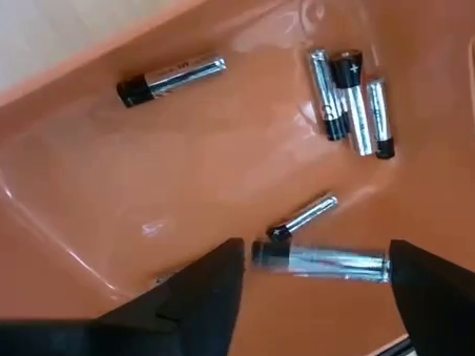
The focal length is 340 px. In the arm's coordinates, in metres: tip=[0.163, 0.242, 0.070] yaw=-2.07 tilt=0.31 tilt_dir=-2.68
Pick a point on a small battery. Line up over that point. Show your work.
Small battery: at (150, 85)
Going straight down, the gripper lands at: (273, 157)
Offset right in the image ≈ -0.050 m
Offset up in the image ≈ 0.039 m
Image right, in the arm's axes = (cos(yaw), sin(yaw)) = (cos(-2.07), sin(-2.07)) = (-0.479, -0.878)
Image up, in the arm's axes = (-sin(yaw), cos(yaw)) = (0.878, -0.479)
Move = offset right × image right + offset up × image up = -0.050 × (-0.479, -0.878) + 0.039 × (0.878, -0.479) = (0.058, 0.025) m
New position = tip + move = (0.163, 0.242) + (0.058, 0.025) = (0.221, 0.267) m
Distance to move = √(0.058² + 0.025²) = 0.063 m
Lined up already (within 0.02 m)? 0.063 ≥ 0.02, so no
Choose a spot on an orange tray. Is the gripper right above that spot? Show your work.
Orange tray: at (101, 189)
Going straight down, the gripper lands at: (273, 157)
Offset right in the image ≈ -0.079 m
Offset up in the image ≈ -0.005 m
Image right, in the arm's axes = (cos(yaw), sin(yaw)) = (cos(-2.07), sin(-2.07)) = (-0.479, -0.878)
Image up, in the arm's axes = (-sin(yaw), cos(yaw)) = (0.878, -0.479)
Move = offset right × image right + offset up × image up = -0.079 × (-0.479, -0.878) + (-0.005) × (0.878, -0.479) = (0.033, 0.072) m
New position = tip + move = (0.163, 0.242) + (0.033, 0.072) = (0.196, 0.314) m
Distance to move = √(0.033² + 0.072²) = 0.079 m
Lined up (within 0.02 m)? 0.079 ≥ 0.02, so no
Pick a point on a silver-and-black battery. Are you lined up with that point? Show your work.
Silver-and-black battery: at (346, 62)
Going straight down, the gripper lands at: (273, 157)
Offset right in the image ≈ 0.032 m
Offset up in the image ≈ 0.045 m
Image right, in the arm's axes = (cos(yaw), sin(yaw)) = (cos(-2.07), sin(-2.07)) = (-0.479, -0.878)
Image up, in the arm's axes = (-sin(yaw), cos(yaw)) = (0.878, -0.479)
Move = offset right × image right + offset up × image up = 0.032 × (-0.479, -0.878) + 0.045 × (0.878, -0.479) = (0.024, -0.050) m
New position = tip + move = (0.163, 0.242) + (0.024, -0.050) = (0.187, 0.192) m
Distance to move = √(0.024² + (-0.050)²) = 0.055 m
Lined up (within 0.02 m)? 0.055 ≥ 0.02, so no
